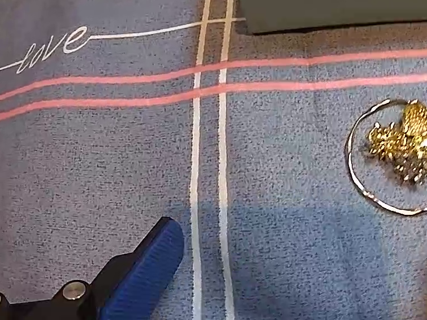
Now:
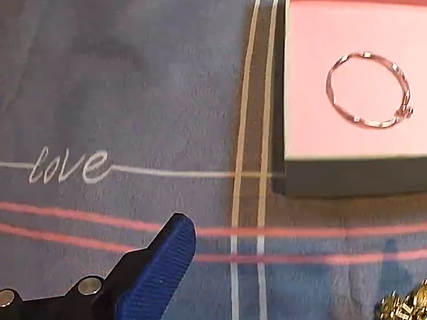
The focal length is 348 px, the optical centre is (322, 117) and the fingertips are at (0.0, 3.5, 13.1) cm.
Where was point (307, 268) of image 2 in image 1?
[269, 94]
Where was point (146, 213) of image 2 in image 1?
[118, 67]
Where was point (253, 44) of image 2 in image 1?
out of view
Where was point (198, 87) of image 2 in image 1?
out of view
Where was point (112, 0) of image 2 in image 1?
out of view
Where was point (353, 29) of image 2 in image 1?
out of view
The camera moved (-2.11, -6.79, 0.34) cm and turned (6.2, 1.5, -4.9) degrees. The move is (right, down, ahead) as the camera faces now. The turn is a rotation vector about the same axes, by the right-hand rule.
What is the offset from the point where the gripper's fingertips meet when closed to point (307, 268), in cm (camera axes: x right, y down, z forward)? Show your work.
In image 1: (269, 94)
Lens distortion: too large to triangulate
Estimated depth ≈ 15.6 cm
Right of the camera ≈ -0.7 cm
Down from the camera ≈ 7.3 cm
Offset = (right, down, depth) - fingertips = (-0.7, 7.3, 15.6) - (0.0, 3.5, 13.1) = (-0.7, 3.8, 2.5) cm
Is that point where the fingertips would close? no
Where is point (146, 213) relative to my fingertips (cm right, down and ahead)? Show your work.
In image 1: (118, 67)
Lens distortion: too large to triangulate
Estimated depth ≈ 15.8 cm
Right of the camera ≈ -9.1 cm
Down from the camera ≈ 5.0 cm
Offset = (right, down, depth) - fingertips = (-9.1, 5.0, 15.8) - (0.0, 3.5, 13.1) = (-9.1, 1.5, 2.7) cm
Is that point where the fingertips would close? no
